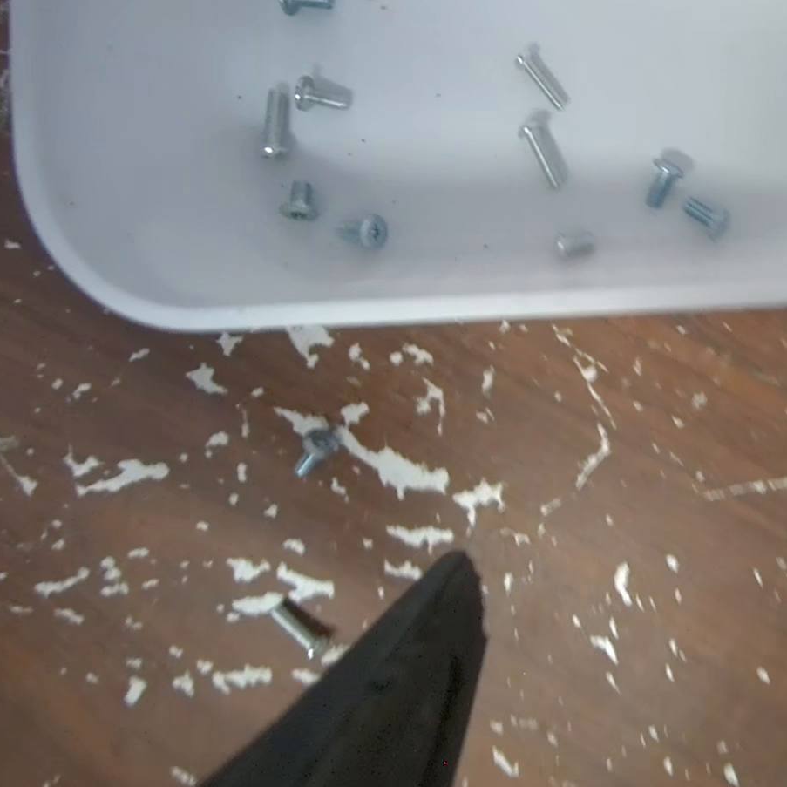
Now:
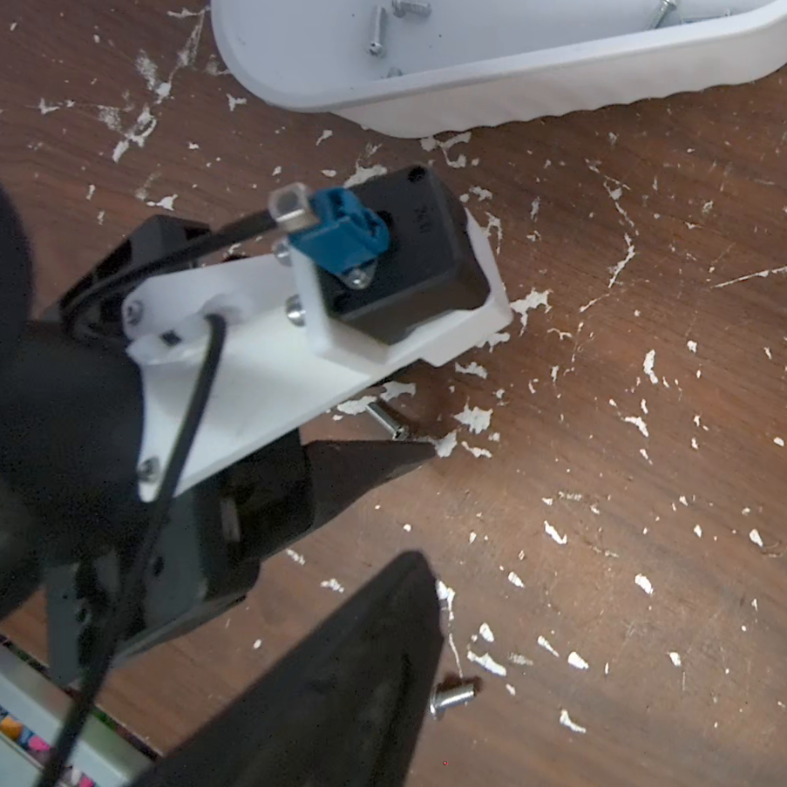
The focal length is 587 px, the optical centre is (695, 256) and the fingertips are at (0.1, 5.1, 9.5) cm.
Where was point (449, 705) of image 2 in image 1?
out of view
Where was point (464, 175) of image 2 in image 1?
[398, 330]
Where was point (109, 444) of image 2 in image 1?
out of view
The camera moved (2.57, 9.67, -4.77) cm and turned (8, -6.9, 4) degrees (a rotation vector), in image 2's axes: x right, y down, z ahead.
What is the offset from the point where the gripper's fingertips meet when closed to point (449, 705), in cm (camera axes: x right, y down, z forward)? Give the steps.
Match in image 1: out of view, so can't triangulate
Depth ~ 23.1 cm
Right of the camera ~ -9.8 cm
Down from the camera ~ 16.5 cm
Offset = (right, down, depth) - fingertips = (-9.8, 16.5, 23.1) - (0.1, 5.1, 9.5) = (-9.9, 11.4, 13.6) cm
Would closing now pinch that exact spot? no
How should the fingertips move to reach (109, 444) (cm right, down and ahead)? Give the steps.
Match in image 1: out of view, so can't triangulate
Depth ~ 13.6 cm
Right of the camera ~ -13.7 cm
Down from the camera ~ 4.1 cm
Offset = (right, down, depth) - fingertips = (-13.7, 4.1, 13.6) - (0.1, 5.1, 9.5) = (-13.8, -1.0, 4.1) cm
Would closing now pinch that exact spot? no
